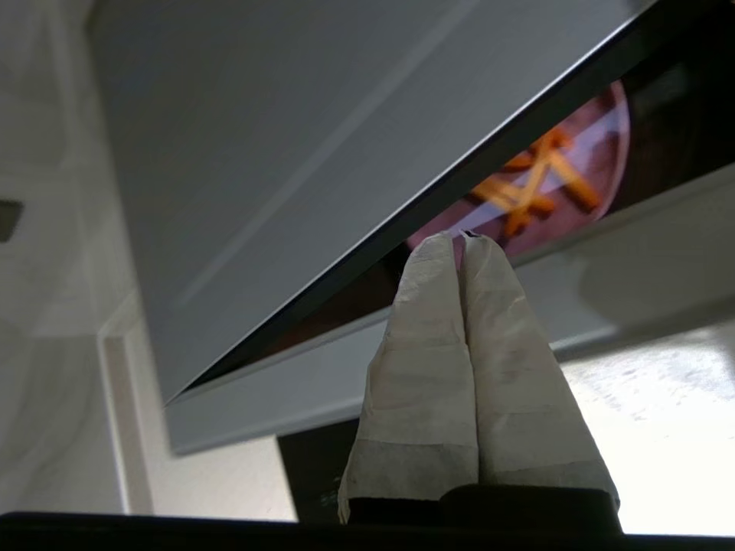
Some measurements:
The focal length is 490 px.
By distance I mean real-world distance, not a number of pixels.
Input: how far apart point x=32, y=406 and point x=89, y=275
Output: roughly 31.7 cm
Input: Estimate, in the real 3D scene, the distance from point x=77, y=262 to point x=43, y=359.
Output: roughly 33.6 cm
Input: Now find how far point x=99, y=343 is from point x=128, y=471.
Output: roughly 28.1 cm
Input: From where this photo was taken, how far away is point x=128, y=471?
Output: roughly 100.3 cm
Input: Point x=99, y=343 or point x=89, y=275: which one is nearer the camera?
Output: point x=89, y=275
Input: Distance from camera: which is greater, point x=32, y=406 or point x=77, y=262?
Output: point x=32, y=406
Input: What is the distance between the camera and point x=715, y=370?
Output: roughly 32.2 cm
Input: Camera distance of point x=43, y=359?
Output: roughly 103.3 cm
